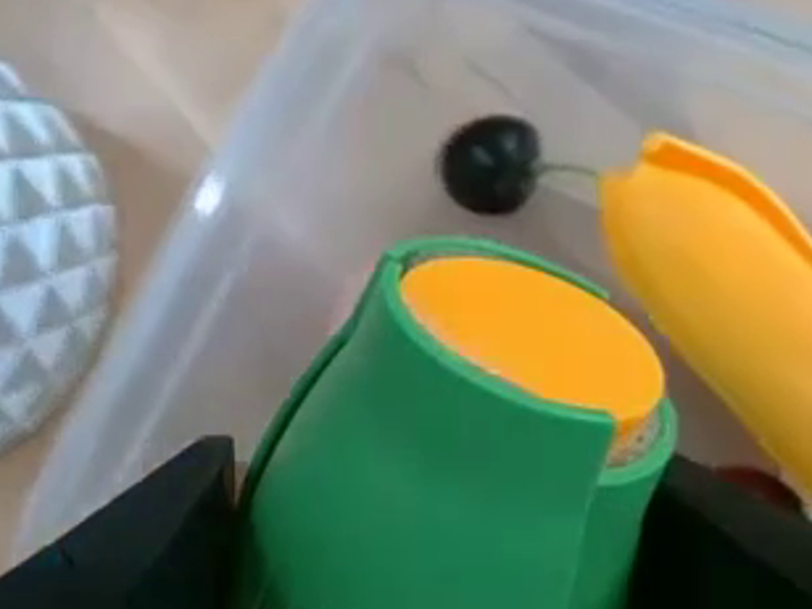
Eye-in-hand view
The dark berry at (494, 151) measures 23 millimeters across.
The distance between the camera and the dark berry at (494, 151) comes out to 202 millimeters.
